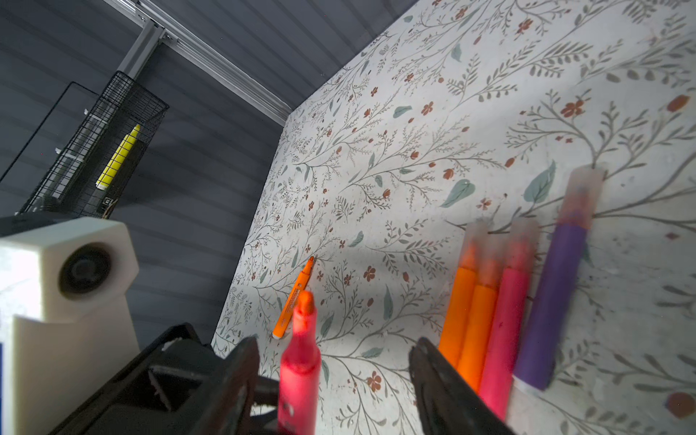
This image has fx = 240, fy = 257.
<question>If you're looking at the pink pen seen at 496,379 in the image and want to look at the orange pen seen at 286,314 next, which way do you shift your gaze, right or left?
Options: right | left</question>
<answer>left</answer>
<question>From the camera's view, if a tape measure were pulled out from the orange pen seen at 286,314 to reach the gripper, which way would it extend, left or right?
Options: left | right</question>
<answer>right</answer>
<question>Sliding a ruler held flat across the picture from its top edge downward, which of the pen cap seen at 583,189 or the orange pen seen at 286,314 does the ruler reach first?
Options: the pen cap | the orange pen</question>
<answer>the pen cap</answer>
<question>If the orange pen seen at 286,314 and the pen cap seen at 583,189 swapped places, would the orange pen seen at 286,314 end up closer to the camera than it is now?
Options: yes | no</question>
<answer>yes</answer>
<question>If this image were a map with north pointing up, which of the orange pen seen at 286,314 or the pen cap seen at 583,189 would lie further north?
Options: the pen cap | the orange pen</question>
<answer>the pen cap</answer>
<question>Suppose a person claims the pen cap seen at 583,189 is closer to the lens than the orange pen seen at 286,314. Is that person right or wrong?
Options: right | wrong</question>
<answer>right</answer>
